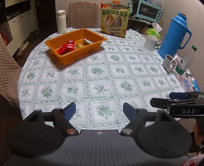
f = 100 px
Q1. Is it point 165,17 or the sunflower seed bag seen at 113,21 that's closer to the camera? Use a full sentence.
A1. Depth-wise, of point 165,17 and the sunflower seed bag seen at 113,21, the nearer is the sunflower seed bag seen at 113,21.

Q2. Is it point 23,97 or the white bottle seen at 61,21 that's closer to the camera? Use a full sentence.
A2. Depth-wise, of point 23,97 and the white bottle seen at 61,21, the nearer is point 23,97.

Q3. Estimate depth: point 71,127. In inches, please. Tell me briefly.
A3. The camera sees point 71,127 at a depth of 2.6in.

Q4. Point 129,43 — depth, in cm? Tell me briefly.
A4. Along the camera's viewing axis, point 129,43 is 58.8cm out.

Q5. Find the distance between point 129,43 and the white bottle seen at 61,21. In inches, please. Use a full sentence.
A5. Point 129,43 and the white bottle seen at 61,21 sit about 19.8in from each other.

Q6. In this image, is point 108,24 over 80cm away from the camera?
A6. no

